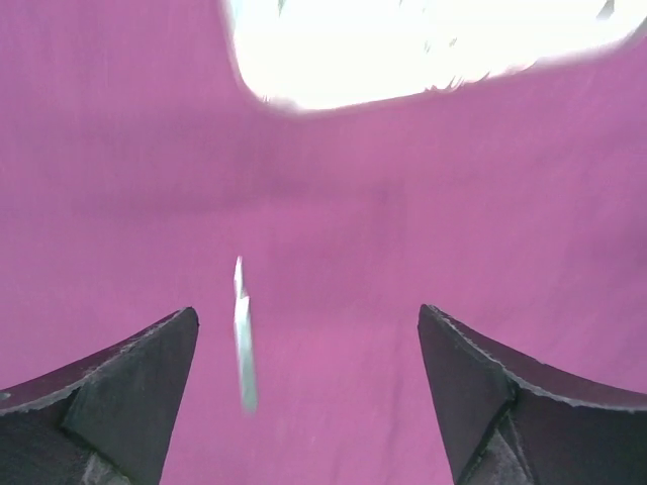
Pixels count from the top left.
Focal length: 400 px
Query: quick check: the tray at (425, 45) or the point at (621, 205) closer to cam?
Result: The tray at (425, 45)
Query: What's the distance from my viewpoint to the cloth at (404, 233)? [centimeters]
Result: 26.7 cm
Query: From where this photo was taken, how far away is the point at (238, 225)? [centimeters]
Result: 25.8 cm
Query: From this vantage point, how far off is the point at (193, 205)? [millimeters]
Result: 251 mm
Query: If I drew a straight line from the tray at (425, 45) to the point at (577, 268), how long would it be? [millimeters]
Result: 192 mm
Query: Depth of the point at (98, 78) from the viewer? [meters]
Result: 0.221 m
